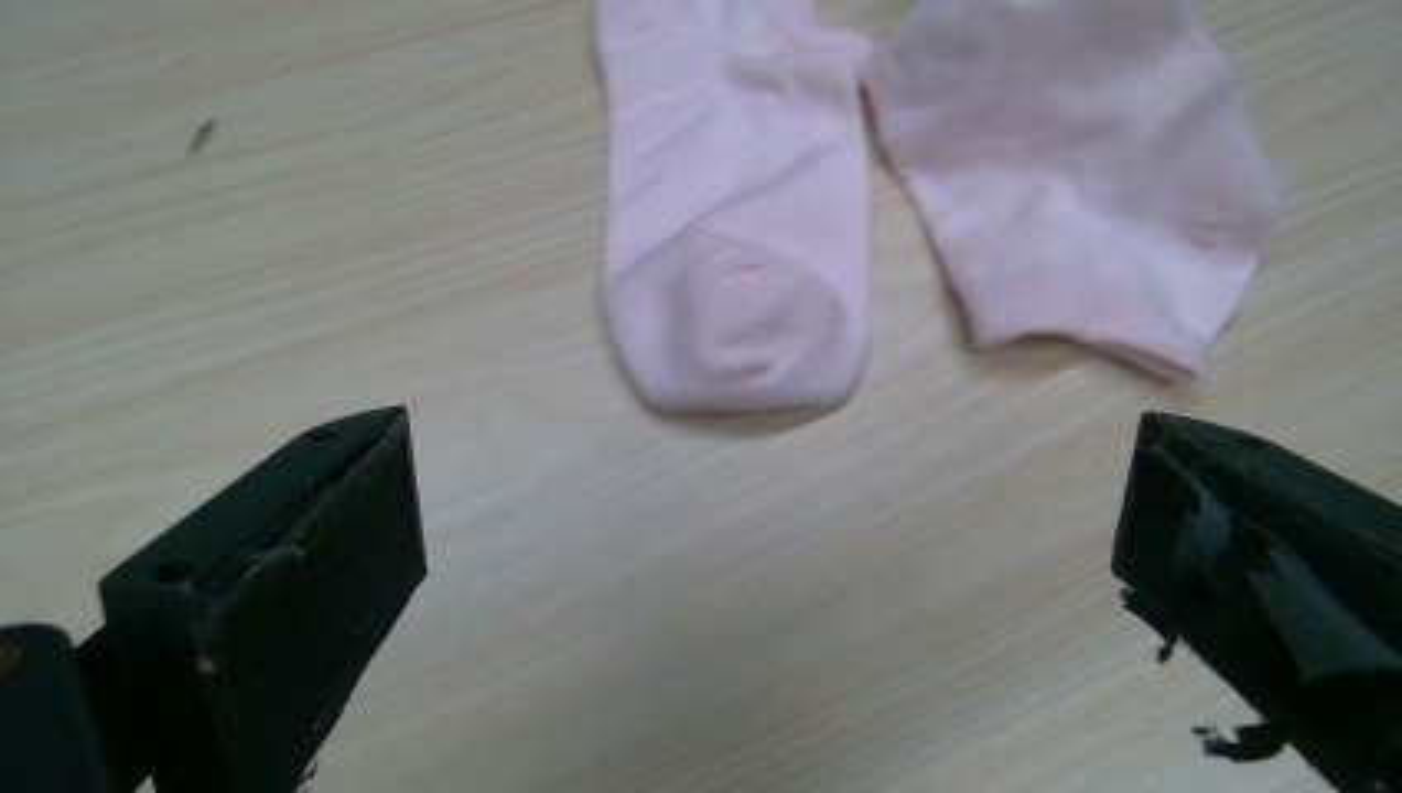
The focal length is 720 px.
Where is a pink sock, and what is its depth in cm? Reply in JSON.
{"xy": [739, 150], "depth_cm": 22.2}
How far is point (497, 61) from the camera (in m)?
0.244
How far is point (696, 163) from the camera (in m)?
0.219
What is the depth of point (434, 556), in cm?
16.4
